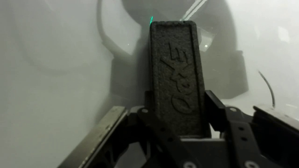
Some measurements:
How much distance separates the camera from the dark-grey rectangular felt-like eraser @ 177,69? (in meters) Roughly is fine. The dark-grey rectangular felt-like eraser @ 177,69 sits about 0.16 m away.
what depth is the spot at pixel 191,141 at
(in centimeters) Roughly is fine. It's 10 cm away.
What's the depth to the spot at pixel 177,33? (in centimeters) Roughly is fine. I'd estimate 17 cm.
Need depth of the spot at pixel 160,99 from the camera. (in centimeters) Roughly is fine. Estimated at 15 cm.
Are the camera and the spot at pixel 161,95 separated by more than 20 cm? No.
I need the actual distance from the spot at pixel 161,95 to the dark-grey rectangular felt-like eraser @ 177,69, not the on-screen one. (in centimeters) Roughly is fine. Close to 3 cm.
